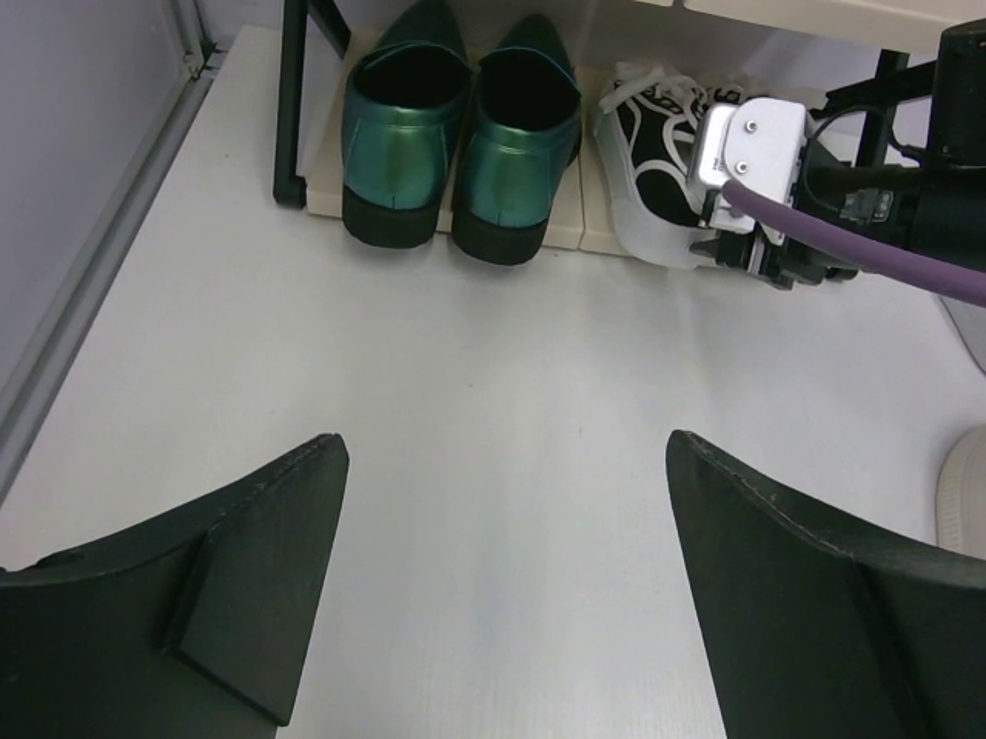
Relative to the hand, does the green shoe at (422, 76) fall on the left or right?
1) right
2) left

2

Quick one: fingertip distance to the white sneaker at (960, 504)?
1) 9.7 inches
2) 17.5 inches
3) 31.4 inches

2

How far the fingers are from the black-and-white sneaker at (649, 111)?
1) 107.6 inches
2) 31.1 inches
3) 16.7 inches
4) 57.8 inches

3

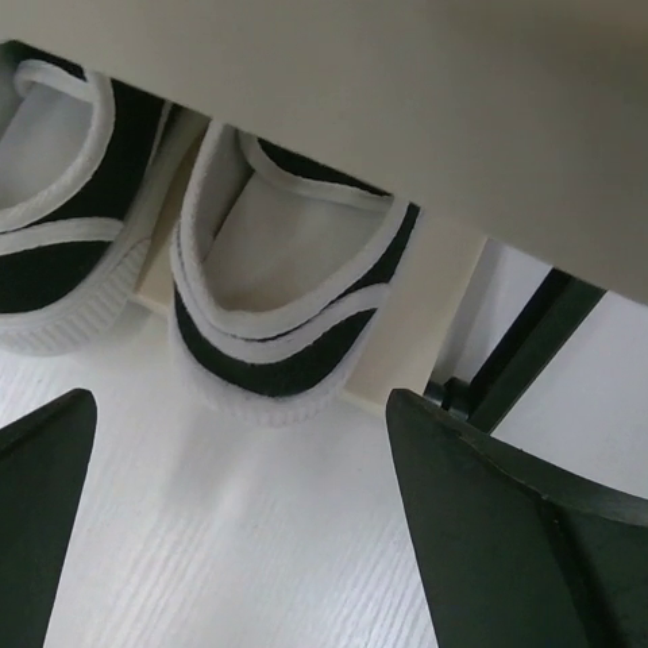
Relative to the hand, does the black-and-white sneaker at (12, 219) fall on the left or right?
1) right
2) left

2

